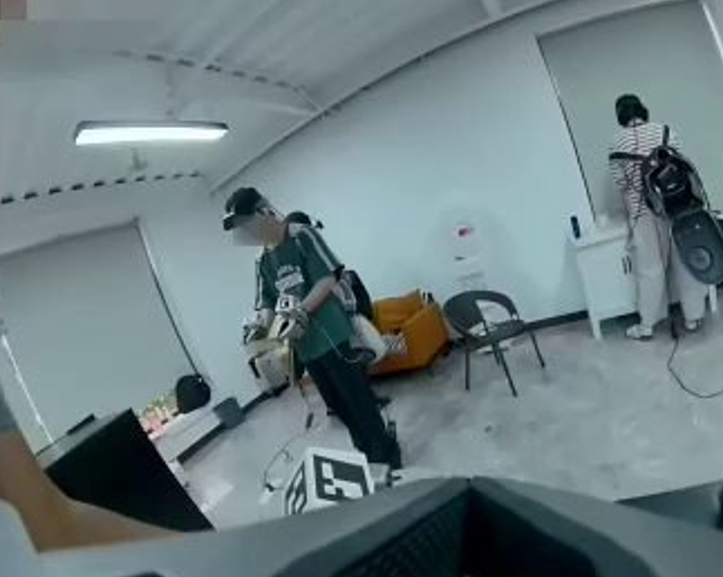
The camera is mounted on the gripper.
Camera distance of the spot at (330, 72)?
About 2.854 m from the camera.
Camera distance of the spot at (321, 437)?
About 2.618 m from the camera.
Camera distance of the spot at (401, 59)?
About 2.596 m from the camera.
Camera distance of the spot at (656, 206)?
About 1.452 m from the camera.
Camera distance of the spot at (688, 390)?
About 1.117 m from the camera.
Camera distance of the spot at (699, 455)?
About 0.790 m from the camera.
